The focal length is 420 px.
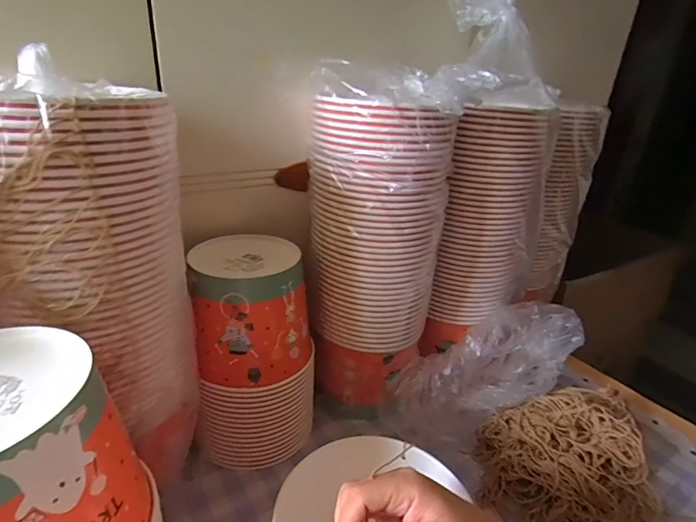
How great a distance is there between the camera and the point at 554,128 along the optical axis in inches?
21.85

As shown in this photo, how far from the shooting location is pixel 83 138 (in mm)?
296

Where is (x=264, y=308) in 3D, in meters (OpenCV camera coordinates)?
(-0.091, 0.052, 0.465)

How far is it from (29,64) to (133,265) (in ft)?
0.561

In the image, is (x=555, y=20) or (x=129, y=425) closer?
(x=129, y=425)

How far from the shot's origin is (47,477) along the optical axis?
0.227m

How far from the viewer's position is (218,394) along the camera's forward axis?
494 mm

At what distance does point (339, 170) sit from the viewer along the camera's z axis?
1.533ft

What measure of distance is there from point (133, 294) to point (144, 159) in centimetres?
11.6

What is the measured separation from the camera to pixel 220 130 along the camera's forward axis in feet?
2.004

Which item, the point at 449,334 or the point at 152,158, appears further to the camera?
the point at 449,334

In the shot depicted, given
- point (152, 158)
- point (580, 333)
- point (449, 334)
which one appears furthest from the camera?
point (449, 334)

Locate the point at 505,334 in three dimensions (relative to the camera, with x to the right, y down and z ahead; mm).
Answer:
(219, 102, 590)

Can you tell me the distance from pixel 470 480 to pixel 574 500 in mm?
121

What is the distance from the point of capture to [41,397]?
25.1 centimetres

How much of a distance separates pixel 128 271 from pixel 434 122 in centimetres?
32.9

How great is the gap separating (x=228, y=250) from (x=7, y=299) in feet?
0.783

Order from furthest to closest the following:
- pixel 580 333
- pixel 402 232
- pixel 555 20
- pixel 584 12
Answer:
pixel 555 20
pixel 584 12
pixel 580 333
pixel 402 232

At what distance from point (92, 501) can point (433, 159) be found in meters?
0.408

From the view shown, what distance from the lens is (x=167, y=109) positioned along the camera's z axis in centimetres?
35.5

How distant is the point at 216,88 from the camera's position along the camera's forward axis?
0.587 m

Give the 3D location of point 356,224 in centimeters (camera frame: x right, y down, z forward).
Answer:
(1.0, -4.2, 48.6)

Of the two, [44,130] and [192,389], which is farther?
[192,389]
